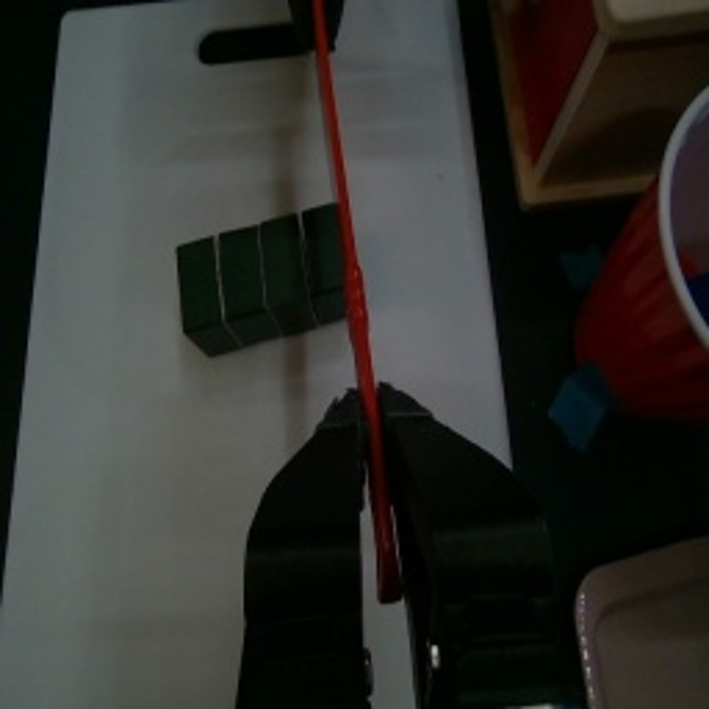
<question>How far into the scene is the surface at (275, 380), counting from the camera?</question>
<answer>It's roughly 228 millimetres from the lens.</answer>
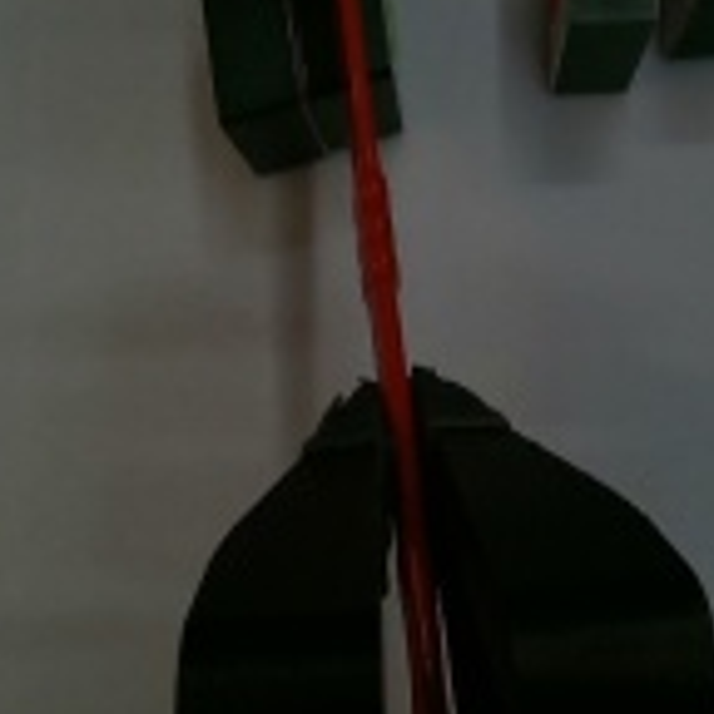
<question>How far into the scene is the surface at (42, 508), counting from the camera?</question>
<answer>It's roughly 206 millimetres from the lens.</answer>
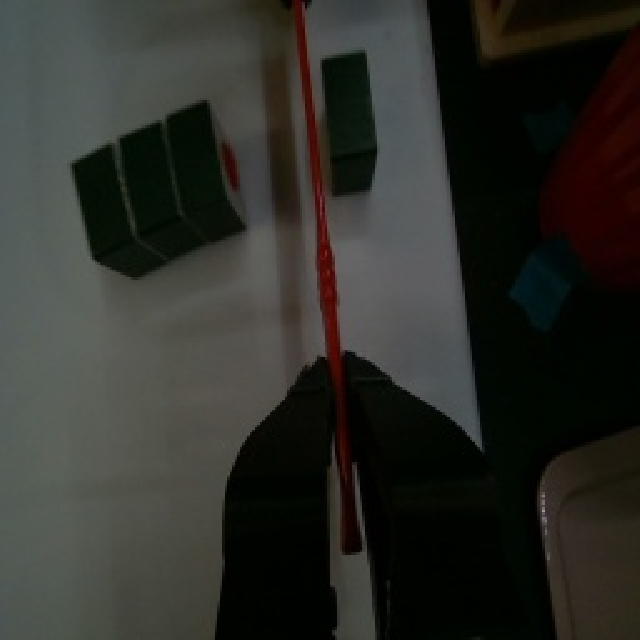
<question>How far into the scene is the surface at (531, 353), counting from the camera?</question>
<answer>It's roughly 177 millimetres from the lens.</answer>
